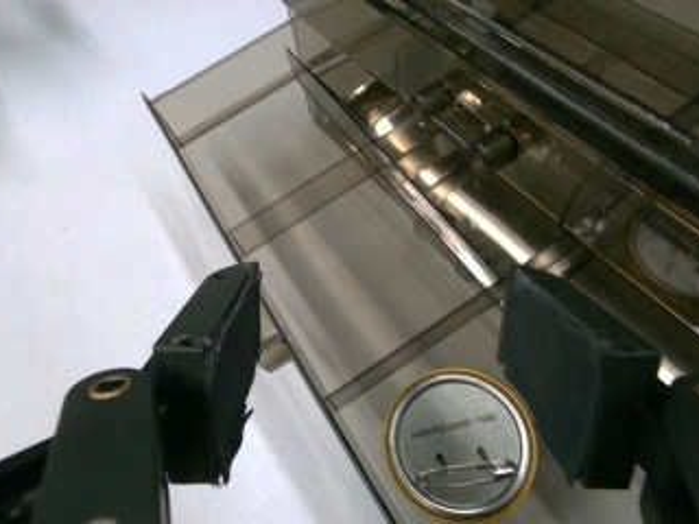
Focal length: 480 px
(1) Of the two, the spot at column 127, row 232 and the spot at column 184, row 356, which one is farther back?
[A] the spot at column 127, row 232
[B] the spot at column 184, row 356
Solution: [A]
(2) Of the two, the spot at column 302, row 177 and the spot at column 435, row 44, which one is farther back?
[A] the spot at column 435, row 44
[B] the spot at column 302, row 177
Solution: [B]
(3) Of the two, the spot at column 300, row 470 and the spot at column 455, row 442, which one is farther back?
[A] the spot at column 300, row 470
[B] the spot at column 455, row 442
Solution: [A]
(4) Please report the distance between the lens and the spot at column 153, row 68.
[A] 30.7 centimeters
[B] 59.2 centimeters
[C] 114.0 centimeters
[D] 219.8 centimeters
Solution: [A]
